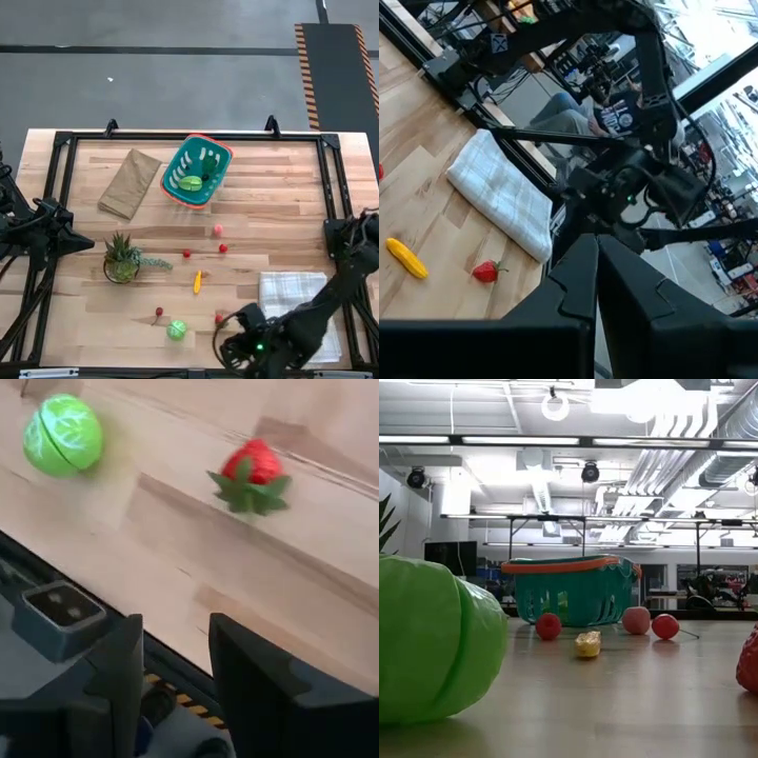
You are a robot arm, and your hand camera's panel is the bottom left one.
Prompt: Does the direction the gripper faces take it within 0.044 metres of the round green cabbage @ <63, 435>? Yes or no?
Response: No.

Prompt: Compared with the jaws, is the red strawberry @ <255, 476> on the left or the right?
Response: For the red strawberry @ <255, 476>, it's right.

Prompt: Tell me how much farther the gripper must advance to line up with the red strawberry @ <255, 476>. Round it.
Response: Roughly 0.07 metres.

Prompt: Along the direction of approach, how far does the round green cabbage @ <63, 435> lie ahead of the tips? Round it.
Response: 0.12 metres along the approach axis.

